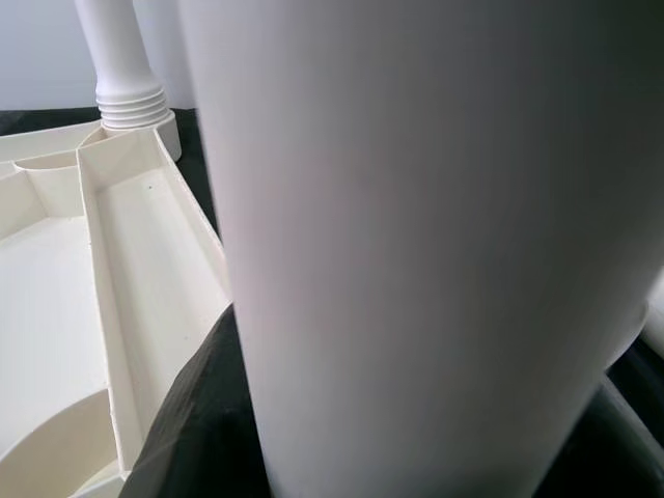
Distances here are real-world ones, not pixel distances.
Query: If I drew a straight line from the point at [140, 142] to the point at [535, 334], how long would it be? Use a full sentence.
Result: The real-world distance between the point at [140, 142] and the point at [535, 334] is approximately 356 mm.
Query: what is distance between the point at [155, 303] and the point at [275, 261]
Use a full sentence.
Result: The estimated distance from the point at [275, 261] to the point at [155, 303] is 207 mm.
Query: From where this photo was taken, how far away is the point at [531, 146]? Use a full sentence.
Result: The estimated depth of the point at [531, 146] from the camera is 37 mm.
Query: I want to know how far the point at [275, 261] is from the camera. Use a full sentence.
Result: The camera's distance to the point at [275, 261] comes out to 47 mm.
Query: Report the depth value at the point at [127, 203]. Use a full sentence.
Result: Measured from the camera, the point at [127, 203] is 316 mm away.
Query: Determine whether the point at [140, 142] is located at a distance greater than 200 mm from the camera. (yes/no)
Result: yes
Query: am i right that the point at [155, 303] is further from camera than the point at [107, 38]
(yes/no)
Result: no
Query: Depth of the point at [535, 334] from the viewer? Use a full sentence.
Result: Seen from the camera, the point at [535, 334] lies at a depth of 47 mm.
